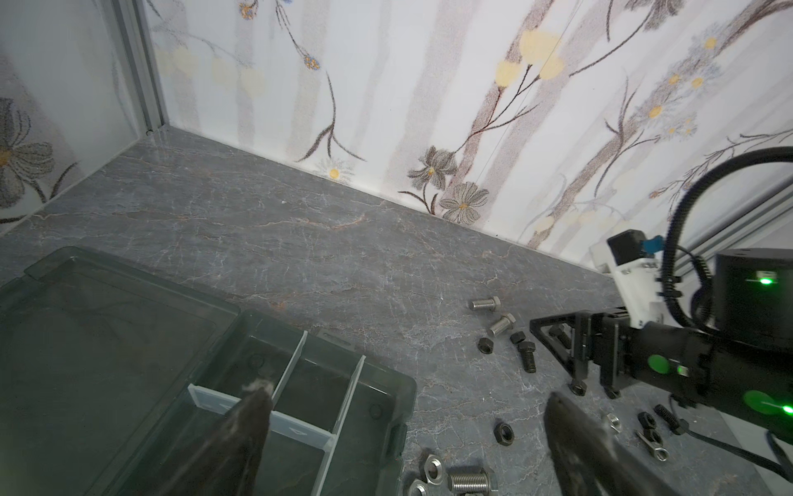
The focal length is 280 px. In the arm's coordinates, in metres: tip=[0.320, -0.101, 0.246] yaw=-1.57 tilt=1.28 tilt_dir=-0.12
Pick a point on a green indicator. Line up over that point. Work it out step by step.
Green indicator: pixel (659, 364)
Spot straight below the gripper: (302, 492)
Offset right in the image ≈ 0.269 m
Offset up in the image ≈ 0.073 m
Image right, in the arm's axes = (cos(yaw), sin(yaw)) = (cos(-1.57), sin(-1.57)) = (0.001, -1.000)
Image up, in the arm's axes = (-sin(yaw), cos(yaw)) = (1.000, 0.001)
Move = offset right · image right + offset up · image up = 0.269 · (0.001, -1.000) + 0.073 · (1.000, 0.001) = (0.073, -0.269) m
New position = tip + move = (0.320, -0.101) + (0.073, -0.269) = (0.393, -0.370) m
Distance to move = √(0.073² + (-0.269)²) = 0.279 m
Already lined up (within 0.02 m)? 0.279 ≥ 0.02, so no
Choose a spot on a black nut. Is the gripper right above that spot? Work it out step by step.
Black nut: pixel (505, 436)
Spot straight below the gripper: (302, 492)
Offset right in the image ≈ 0.234 m
Offset up in the image ≈ 0.057 m
Image right, in the arm's axes = (cos(yaw), sin(yaw)) = (cos(-1.57), sin(-1.57)) = (0.001, -1.000)
Image up, in the arm's axes = (-sin(yaw), cos(yaw)) = (1.000, 0.001)
Move = offset right · image right + offset up · image up = 0.234 · (0.001, -1.000) + 0.057 · (1.000, 0.001) = (0.057, -0.234) m
New position = tip + move = (0.320, -0.101) + (0.057, -0.234) = (0.377, -0.335) m
Distance to move = √(0.057² + (-0.234)²) = 0.241 m
Lined up (within 0.02 m)? 0.241 ≥ 0.02, so no
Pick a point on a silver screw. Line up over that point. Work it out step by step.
Silver screw: pixel (491, 304)
Spot straight below the gripper: (302, 492)
Offset right in the image ≈ 0.248 m
Offset up in the image ≈ 0.233 m
Image right, in the arm's axes = (cos(yaw), sin(yaw)) = (cos(-1.57), sin(-1.57)) = (0.001, -1.000)
Image up, in the arm's axes = (-sin(yaw), cos(yaw)) = (1.000, 0.001)
Move = offset right · image right + offset up · image up = 0.248 · (0.001, -1.000) + 0.233 · (1.000, 0.001) = (0.233, -0.248) m
New position = tip + move = (0.320, -0.101) + (0.233, -0.248) = (0.553, -0.349) m
Distance to move = √(0.233² + (-0.248)²) = 0.340 m
Already lined up (within 0.02 m)? 0.340 ≥ 0.02, so no
